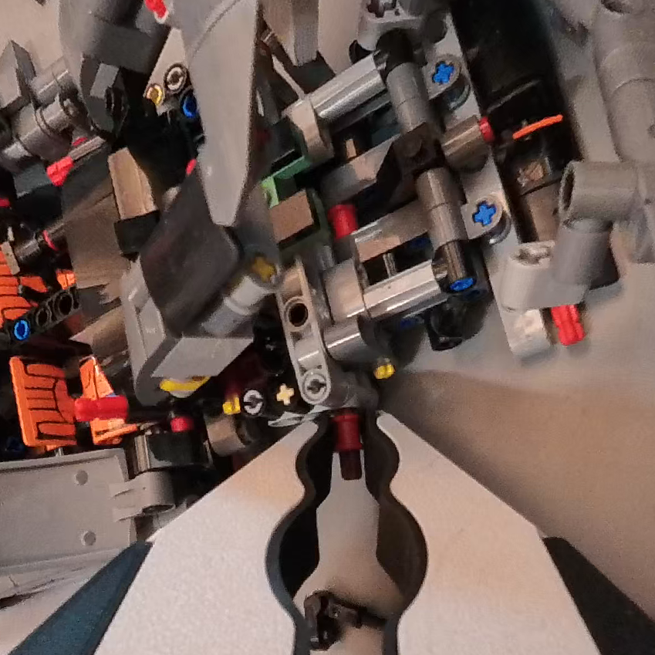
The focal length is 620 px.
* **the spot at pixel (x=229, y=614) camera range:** 75 mm.
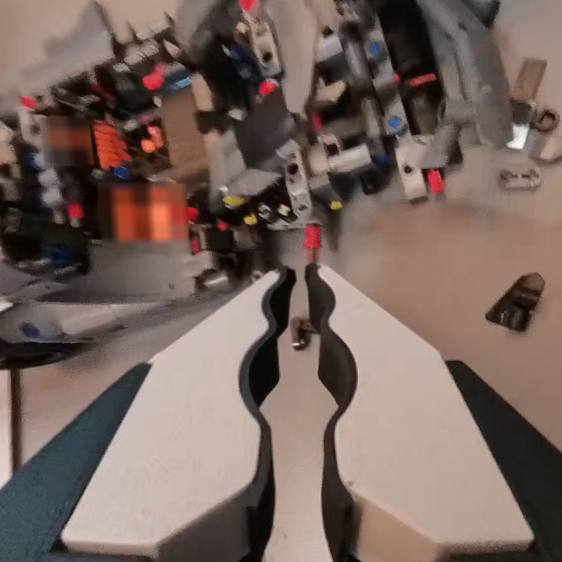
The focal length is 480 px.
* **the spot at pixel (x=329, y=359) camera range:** 101 mm.
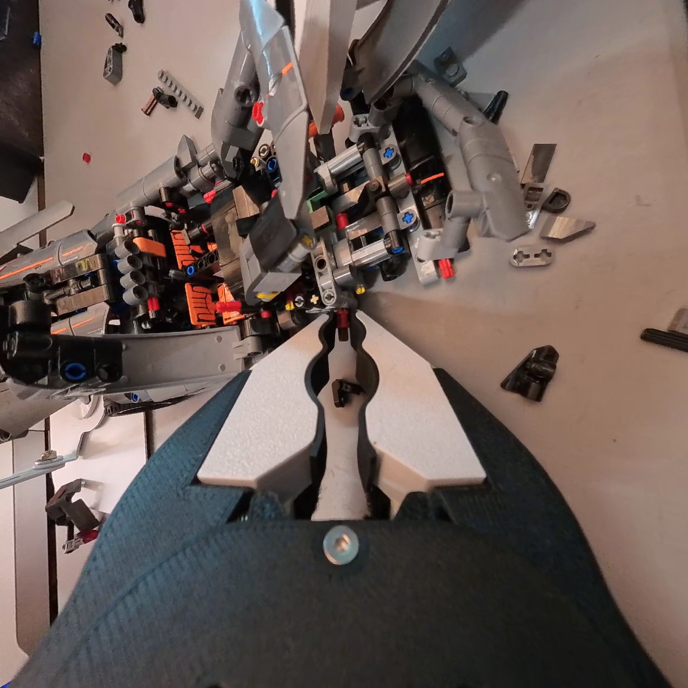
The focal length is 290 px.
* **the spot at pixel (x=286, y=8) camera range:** 110 mm.
